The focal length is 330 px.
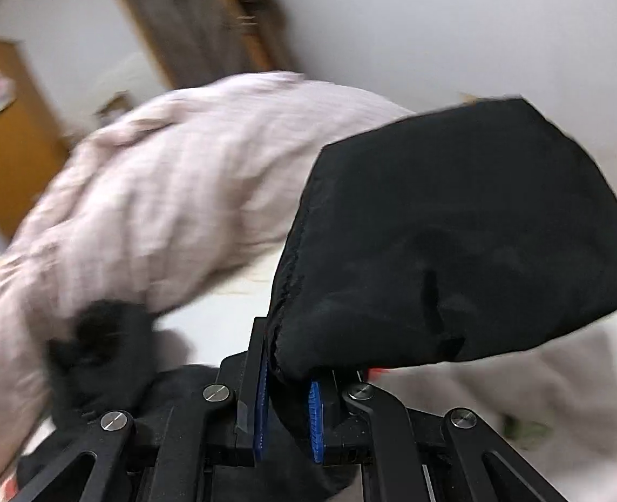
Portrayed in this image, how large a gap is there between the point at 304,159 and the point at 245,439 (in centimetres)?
47.8

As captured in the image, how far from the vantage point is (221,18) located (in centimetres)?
231.6

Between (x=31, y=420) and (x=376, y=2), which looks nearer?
(x=31, y=420)

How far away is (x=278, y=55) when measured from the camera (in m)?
2.298

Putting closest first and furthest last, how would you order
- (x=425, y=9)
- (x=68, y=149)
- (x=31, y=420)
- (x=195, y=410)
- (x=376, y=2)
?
(x=195, y=410) < (x=31, y=420) < (x=425, y=9) < (x=376, y=2) < (x=68, y=149)

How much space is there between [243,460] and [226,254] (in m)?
0.508

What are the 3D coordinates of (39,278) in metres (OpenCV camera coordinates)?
(-0.513, 0.057, 0.483)

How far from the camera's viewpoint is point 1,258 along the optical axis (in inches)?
22.23

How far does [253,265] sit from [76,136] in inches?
96.37

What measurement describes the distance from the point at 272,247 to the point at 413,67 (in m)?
1.122

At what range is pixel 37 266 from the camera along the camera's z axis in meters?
0.487

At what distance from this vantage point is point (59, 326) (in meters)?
0.510

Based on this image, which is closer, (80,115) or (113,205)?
(113,205)

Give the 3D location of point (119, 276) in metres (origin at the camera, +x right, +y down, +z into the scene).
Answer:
(-0.316, 0.044, 0.494)

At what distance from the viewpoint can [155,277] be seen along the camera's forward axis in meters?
0.516

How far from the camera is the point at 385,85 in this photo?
1480 mm

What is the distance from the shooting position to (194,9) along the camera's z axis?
85.95 inches

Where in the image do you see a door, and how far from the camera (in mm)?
(195,12), 2203 mm
